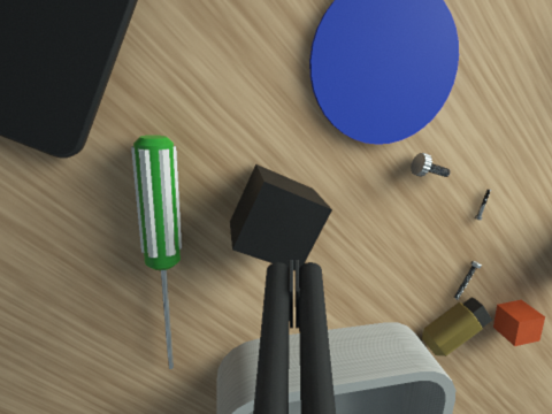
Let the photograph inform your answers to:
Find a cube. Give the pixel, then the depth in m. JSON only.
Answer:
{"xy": [277, 219], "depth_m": 0.176}

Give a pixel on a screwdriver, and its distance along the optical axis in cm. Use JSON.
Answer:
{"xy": [158, 212], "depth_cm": 18.5}

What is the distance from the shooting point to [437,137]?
0.217m

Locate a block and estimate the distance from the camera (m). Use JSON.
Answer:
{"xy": [519, 322], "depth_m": 0.251}

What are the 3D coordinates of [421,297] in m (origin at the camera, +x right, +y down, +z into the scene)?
(0.110, 0.068, 0.257)

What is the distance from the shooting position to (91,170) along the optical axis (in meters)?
0.192

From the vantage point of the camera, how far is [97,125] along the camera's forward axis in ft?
0.609

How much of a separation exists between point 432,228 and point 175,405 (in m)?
0.221

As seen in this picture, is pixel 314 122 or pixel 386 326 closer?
pixel 314 122

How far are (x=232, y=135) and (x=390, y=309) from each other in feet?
0.559

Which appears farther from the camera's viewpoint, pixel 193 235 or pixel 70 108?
pixel 193 235

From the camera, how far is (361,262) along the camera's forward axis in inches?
9.40

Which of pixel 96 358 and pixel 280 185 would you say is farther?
pixel 96 358

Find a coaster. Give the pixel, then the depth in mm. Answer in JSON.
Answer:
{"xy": [383, 66], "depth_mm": 193}

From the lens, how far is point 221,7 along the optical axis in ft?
0.577

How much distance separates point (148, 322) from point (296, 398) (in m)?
0.103

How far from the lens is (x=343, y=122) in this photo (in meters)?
0.200

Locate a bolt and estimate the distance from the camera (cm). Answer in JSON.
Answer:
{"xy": [424, 166], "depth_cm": 20.6}

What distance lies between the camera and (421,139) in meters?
0.215

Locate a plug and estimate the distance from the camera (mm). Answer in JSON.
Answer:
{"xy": [455, 327], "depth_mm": 249}

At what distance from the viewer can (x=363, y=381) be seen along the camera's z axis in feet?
0.686

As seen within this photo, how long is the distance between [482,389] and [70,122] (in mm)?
372

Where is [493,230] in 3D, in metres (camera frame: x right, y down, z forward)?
(0.160, 0.017, 0.248)
